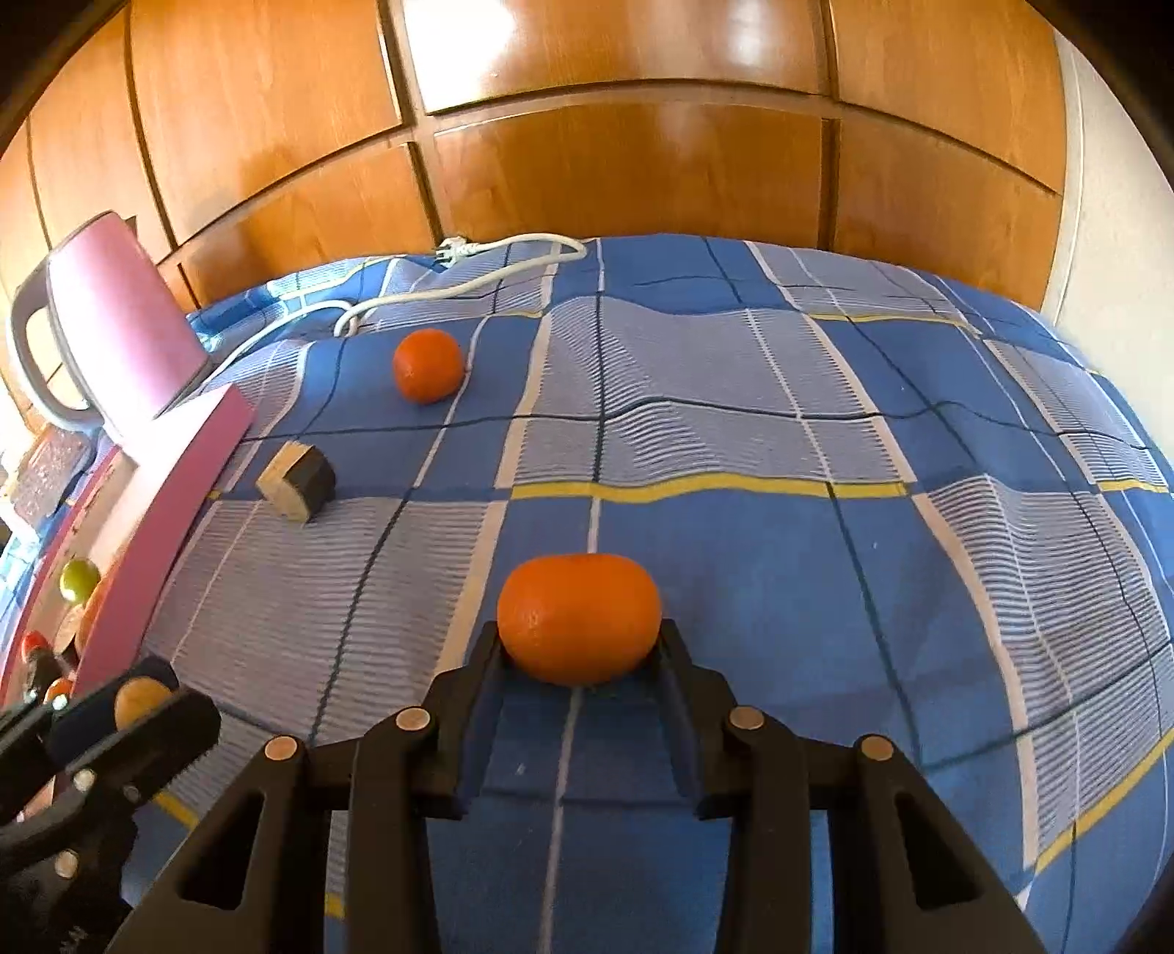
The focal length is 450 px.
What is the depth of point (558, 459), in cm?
18.2
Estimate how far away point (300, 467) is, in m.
0.164
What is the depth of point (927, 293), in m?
0.269
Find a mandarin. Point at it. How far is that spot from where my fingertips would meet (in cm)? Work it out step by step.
Where the fingertips would meet: at (580, 636), depth ≈ 12.9 cm
Mandarin: at (577, 617), depth ≈ 9.8 cm
Ahead = object depth − fingertip depth = 9.8 − 12.9 = -3.1 cm
Right of the fingertips ≈ -0.1 cm
Down from the fingertips ≈ -1.3 cm
Straight-line distance = √(ahead² + right² + down²) = √((-3.1)² + (-0.1)² + (-1.3)²) = 3.4 cm
